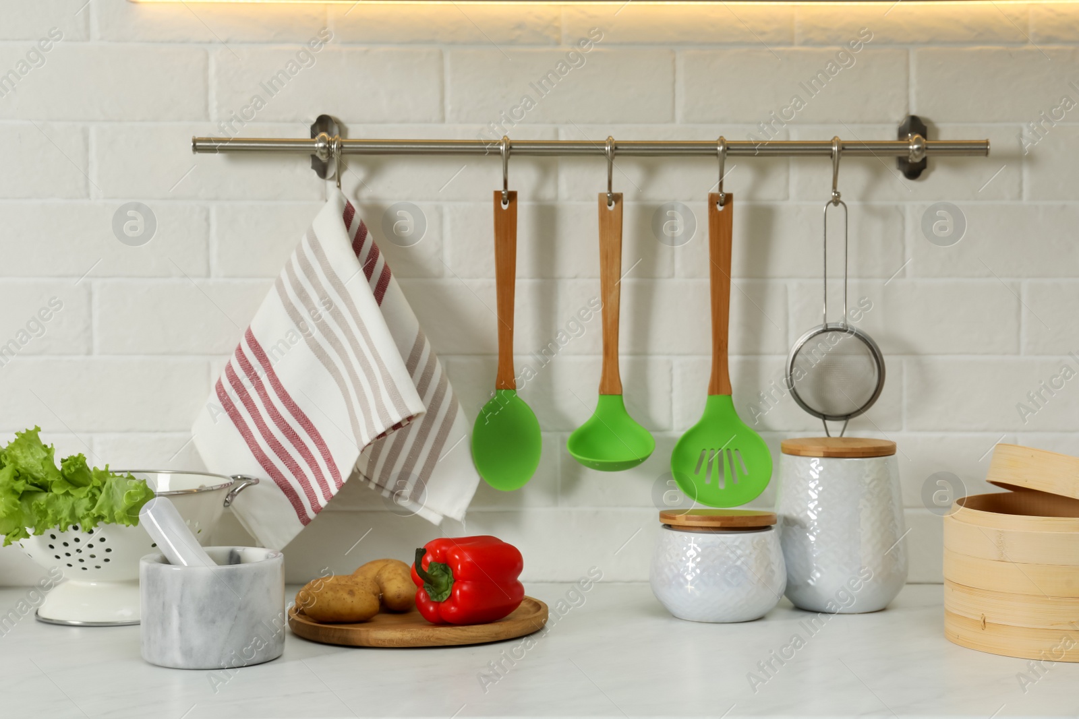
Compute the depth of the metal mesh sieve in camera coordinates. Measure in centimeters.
150
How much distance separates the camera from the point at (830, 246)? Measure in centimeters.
151
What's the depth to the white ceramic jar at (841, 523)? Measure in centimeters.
137
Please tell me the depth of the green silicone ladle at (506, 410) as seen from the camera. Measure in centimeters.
149
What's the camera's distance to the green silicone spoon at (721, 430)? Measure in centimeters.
149
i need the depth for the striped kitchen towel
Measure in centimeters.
143
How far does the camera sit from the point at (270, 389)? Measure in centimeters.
144
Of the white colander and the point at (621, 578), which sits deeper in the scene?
point at (621, 578)
